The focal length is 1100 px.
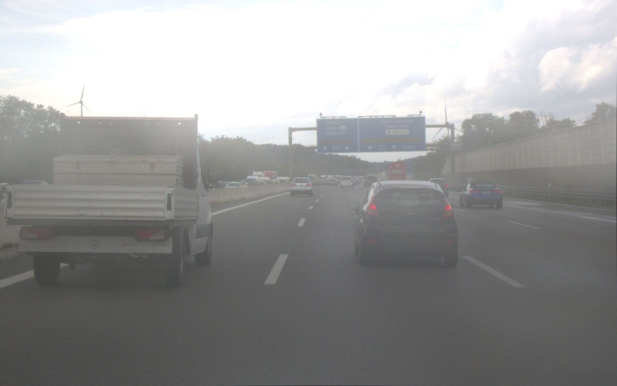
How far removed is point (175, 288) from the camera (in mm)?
13368

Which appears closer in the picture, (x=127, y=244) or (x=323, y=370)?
(x=323, y=370)

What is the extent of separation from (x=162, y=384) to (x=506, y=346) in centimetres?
355

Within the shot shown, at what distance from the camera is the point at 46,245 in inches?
491

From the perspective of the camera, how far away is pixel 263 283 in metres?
15.8

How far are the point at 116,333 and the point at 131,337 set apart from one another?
364 mm

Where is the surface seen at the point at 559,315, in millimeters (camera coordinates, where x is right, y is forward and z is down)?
(2921, 12705, 1443)

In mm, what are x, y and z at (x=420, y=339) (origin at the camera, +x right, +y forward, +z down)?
(1088, 10482, 1422)

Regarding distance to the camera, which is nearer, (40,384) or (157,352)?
(40,384)

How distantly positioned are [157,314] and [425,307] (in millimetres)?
3182

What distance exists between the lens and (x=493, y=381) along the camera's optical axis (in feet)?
27.5

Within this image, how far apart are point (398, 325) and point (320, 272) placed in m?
5.47

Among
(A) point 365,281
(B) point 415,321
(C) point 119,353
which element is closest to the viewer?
(C) point 119,353

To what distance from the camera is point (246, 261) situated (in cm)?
1966

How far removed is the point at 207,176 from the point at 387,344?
6.81 m

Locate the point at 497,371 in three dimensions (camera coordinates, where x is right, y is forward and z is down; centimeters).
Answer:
(153, 883, 145)

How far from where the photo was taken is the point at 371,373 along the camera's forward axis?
8.66 m

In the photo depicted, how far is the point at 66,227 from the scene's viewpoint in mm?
11815

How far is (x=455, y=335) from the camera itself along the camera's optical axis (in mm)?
10715

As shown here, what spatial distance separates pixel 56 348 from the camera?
31.8 ft

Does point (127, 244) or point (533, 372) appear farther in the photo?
point (127, 244)

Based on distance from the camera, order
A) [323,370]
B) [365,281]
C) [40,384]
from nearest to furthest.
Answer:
1. [40,384]
2. [323,370]
3. [365,281]

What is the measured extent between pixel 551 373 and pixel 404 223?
8.05m
